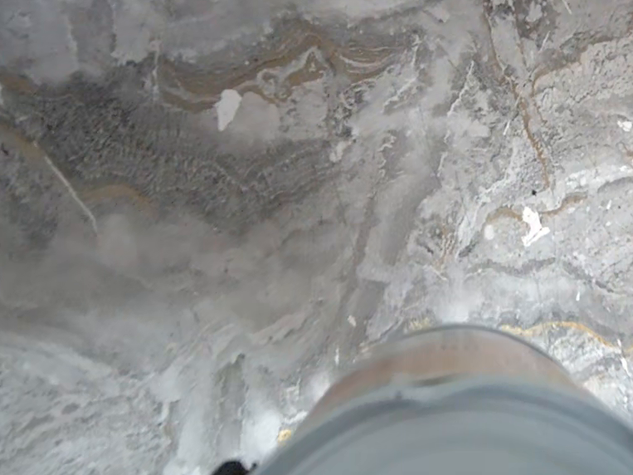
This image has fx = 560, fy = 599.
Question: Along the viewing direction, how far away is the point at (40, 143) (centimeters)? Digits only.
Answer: 19.1

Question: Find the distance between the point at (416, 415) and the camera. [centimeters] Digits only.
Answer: 7.0

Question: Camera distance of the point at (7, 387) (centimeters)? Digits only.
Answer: 19.3

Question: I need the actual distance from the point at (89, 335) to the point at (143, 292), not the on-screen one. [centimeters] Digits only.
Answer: 1.8

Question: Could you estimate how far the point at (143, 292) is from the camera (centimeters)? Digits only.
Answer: 19.5

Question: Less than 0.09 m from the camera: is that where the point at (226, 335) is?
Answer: No

